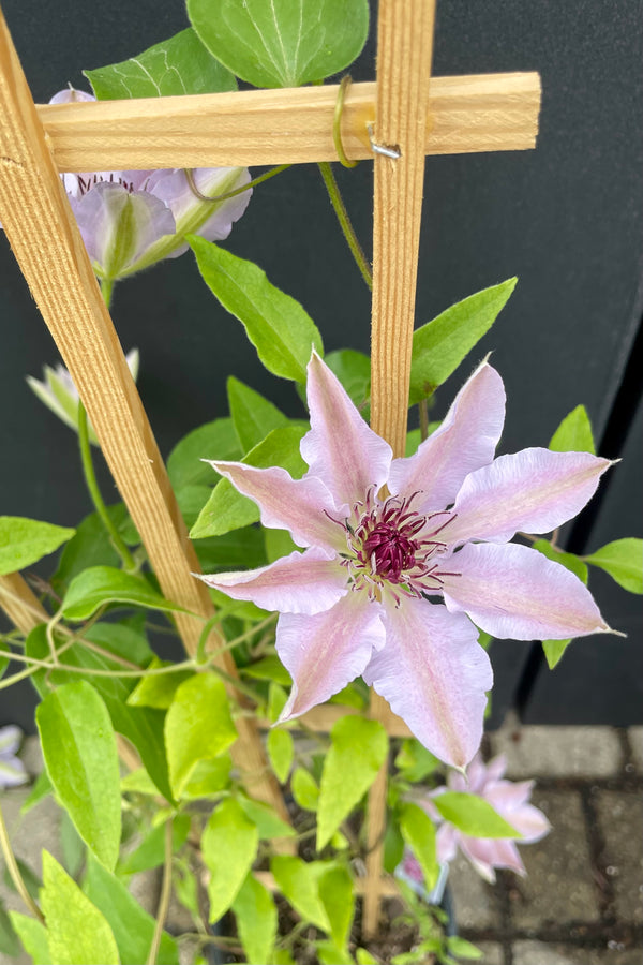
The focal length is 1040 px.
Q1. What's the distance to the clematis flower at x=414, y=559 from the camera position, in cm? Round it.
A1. Around 38 cm.

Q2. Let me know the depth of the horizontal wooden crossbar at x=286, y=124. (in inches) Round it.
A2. Around 13 in.

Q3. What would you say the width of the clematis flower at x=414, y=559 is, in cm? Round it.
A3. Around 13 cm.

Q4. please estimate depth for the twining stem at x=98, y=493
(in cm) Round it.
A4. Around 47 cm.

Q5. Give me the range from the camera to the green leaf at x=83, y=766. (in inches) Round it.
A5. Around 16 in.

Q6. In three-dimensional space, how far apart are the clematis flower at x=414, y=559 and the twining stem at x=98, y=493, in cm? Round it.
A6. Around 16 cm.

